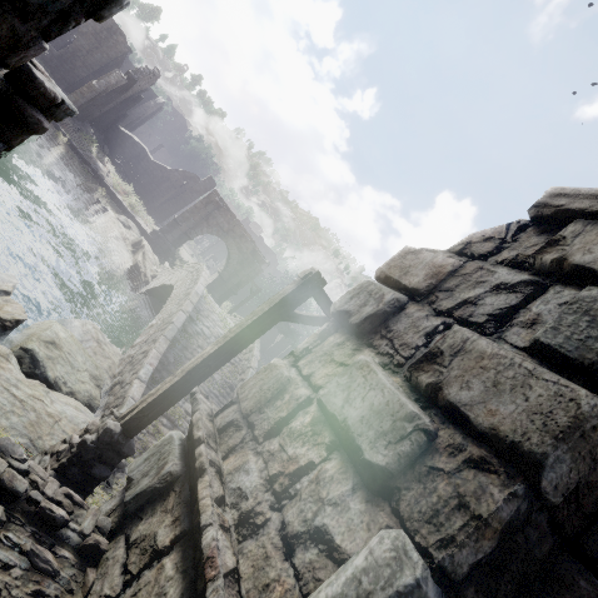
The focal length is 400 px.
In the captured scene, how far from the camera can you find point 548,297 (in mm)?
2714

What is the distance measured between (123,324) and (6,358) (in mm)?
13375

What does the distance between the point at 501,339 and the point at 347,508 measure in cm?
145

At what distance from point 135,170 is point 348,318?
40416mm

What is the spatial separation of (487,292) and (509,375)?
3.07 feet

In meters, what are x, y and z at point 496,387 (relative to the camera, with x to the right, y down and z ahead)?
(1.17, 0.51, 2.37)

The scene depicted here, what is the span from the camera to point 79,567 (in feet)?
10.8

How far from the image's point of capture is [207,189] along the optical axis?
133 feet

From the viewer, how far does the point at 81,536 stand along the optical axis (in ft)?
11.2

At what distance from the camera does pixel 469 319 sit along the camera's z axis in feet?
9.86

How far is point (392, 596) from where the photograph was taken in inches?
74.4

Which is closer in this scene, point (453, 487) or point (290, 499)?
point (453, 487)

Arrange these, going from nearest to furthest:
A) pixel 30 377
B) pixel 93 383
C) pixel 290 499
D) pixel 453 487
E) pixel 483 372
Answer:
1. pixel 453 487
2. pixel 483 372
3. pixel 290 499
4. pixel 30 377
5. pixel 93 383

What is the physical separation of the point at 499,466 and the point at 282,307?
4218 mm

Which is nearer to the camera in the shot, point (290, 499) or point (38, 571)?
point (290, 499)

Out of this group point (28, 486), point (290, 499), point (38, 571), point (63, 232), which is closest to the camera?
point (290, 499)

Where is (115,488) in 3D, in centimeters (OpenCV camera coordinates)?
(-374, 385, 873)

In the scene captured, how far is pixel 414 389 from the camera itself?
2808 mm

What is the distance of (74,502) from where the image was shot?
140 inches

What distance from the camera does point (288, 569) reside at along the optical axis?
2.37m

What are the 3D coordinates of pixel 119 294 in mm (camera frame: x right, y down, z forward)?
(-9399, -304, 21471)

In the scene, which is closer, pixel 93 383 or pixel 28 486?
pixel 28 486

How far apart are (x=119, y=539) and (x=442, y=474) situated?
2.74 metres
